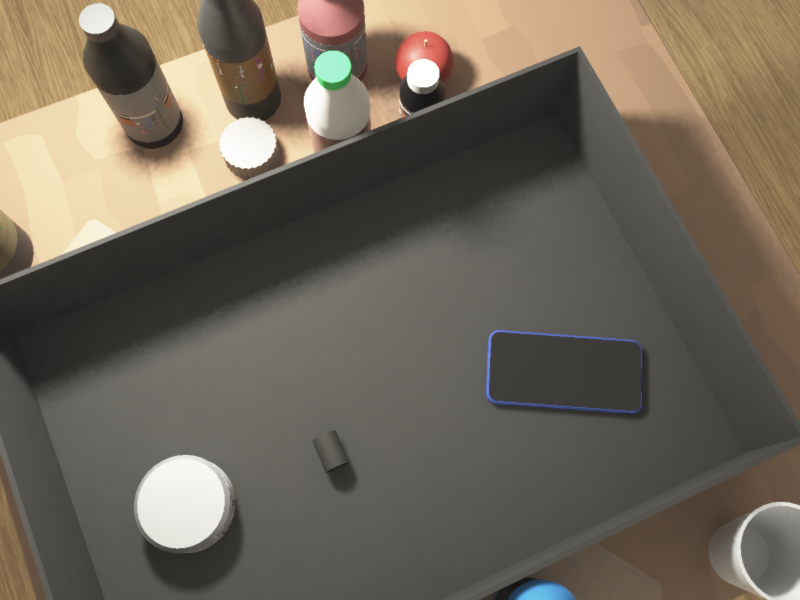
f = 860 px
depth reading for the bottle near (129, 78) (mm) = 777
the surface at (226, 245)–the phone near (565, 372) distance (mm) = 355
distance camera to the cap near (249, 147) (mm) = 872
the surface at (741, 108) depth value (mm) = 1847
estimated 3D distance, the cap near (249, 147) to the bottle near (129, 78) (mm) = 139
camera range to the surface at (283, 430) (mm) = 814
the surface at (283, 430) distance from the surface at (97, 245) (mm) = 239
